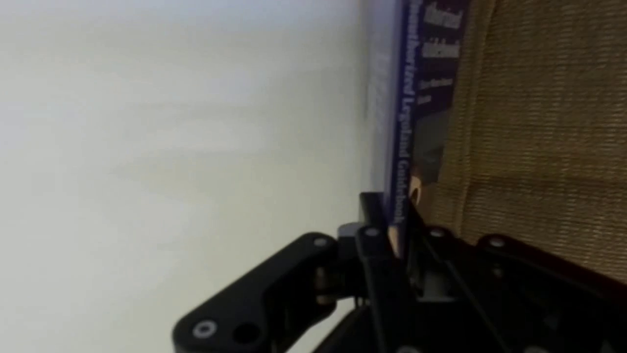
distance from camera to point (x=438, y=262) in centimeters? 10.8 centimetres.
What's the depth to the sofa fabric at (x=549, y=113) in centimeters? 26.2 centimetres.
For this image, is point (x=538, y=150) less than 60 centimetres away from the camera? Yes.
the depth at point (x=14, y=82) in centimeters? 30.6 centimetres.
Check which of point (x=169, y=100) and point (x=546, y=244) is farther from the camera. Point (x=169, y=100).
